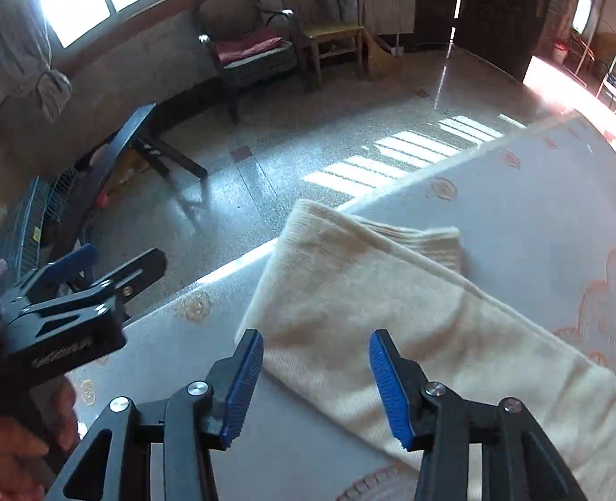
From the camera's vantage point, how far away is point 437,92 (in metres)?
1.812

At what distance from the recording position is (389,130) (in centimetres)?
159.5

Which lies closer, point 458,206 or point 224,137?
point 458,206

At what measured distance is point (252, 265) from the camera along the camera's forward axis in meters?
0.257

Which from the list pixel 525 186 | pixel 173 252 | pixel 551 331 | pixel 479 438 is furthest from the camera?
pixel 173 252

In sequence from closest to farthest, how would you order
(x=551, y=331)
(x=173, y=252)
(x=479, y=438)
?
1. (x=479, y=438)
2. (x=551, y=331)
3. (x=173, y=252)

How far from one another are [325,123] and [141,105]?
140.3cm

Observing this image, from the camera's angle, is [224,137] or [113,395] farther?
[224,137]

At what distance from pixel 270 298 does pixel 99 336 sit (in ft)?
0.438

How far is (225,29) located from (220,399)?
85.40 inches

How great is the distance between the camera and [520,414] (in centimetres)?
5.7

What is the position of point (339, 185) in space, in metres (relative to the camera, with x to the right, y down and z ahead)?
(0.163, -0.336, 1.407)

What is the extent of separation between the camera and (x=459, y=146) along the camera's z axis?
1516 mm

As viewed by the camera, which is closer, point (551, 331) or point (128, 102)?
point (551, 331)

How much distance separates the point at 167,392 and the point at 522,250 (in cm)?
40.9

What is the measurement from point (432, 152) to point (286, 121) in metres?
0.942

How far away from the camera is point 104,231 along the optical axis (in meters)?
1.438

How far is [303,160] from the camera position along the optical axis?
1.506 m

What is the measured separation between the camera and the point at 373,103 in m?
1.739

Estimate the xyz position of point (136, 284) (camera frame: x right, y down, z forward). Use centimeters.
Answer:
(-9.5, 1.8, 13.3)

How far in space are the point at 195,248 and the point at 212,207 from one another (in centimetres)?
24.5

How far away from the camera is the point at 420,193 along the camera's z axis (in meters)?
0.302

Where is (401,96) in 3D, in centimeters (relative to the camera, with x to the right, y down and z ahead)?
(68.0, -114.6, 177.2)
